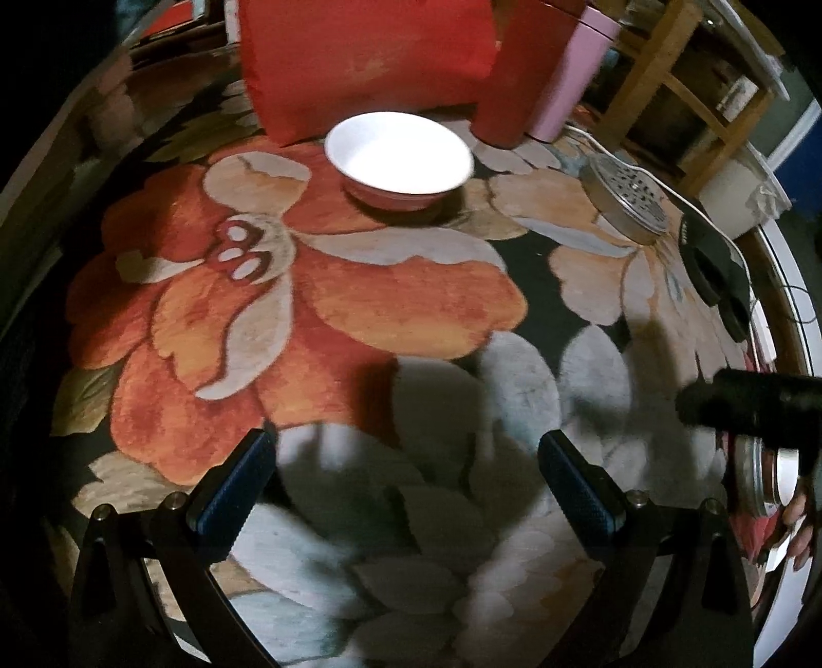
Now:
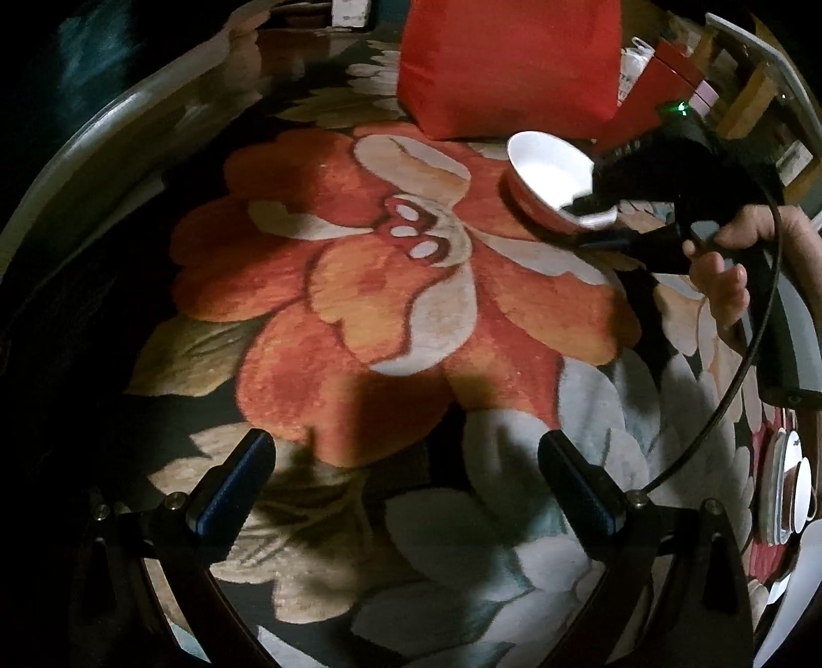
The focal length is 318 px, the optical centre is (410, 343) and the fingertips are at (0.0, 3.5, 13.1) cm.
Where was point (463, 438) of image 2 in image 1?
[277, 455]
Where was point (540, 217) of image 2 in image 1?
[374, 201]
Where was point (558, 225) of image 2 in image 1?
[397, 206]
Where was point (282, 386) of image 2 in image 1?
[136, 418]
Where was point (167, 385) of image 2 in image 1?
[72, 425]
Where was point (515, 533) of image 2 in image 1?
[347, 552]
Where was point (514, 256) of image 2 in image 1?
[344, 253]
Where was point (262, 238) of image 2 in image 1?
[123, 287]
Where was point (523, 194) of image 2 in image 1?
[350, 183]
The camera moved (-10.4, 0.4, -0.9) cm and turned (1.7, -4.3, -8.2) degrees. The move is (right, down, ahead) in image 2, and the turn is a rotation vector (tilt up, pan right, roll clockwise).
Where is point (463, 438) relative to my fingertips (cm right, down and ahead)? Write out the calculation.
Match in image 1: (277, 455)
Lens distortion: too large to triangulate
Depth ~ 17.7 cm
Right of the camera ~ 3.1 cm
Down from the camera ~ 5.5 cm
Offset = (right, down, depth) - fingertips = (3.1, 5.5, 17.7) - (0.0, 3.5, 13.1) = (3.1, 2.0, 4.6) cm
If I closed now, would that point be between the fingertips? no
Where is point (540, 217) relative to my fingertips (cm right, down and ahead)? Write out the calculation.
Match in image 1: (374, 201)
Lens distortion: too large to triangulate
Depth ~ 22.8 cm
Right of the camera ~ 10.5 cm
Down from the camera ~ -10.3 cm
Offset = (right, down, depth) - fingertips = (10.5, -10.3, 22.8) - (0.0, 3.5, 13.1) = (10.5, -13.8, 9.7) cm
If I closed now, would that point be between the fingertips? no
